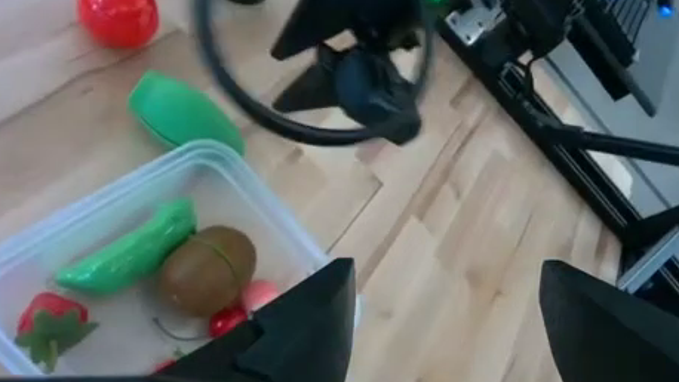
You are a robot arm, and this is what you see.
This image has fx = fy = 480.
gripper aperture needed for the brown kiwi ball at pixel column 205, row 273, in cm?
About 4.9cm.
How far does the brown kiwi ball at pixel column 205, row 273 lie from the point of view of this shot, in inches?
The depth is 12.1in.
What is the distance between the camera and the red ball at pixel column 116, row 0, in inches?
Somewhere near 13.9in.
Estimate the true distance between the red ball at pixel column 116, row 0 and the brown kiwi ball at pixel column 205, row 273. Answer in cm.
Around 21.8cm, point to point.
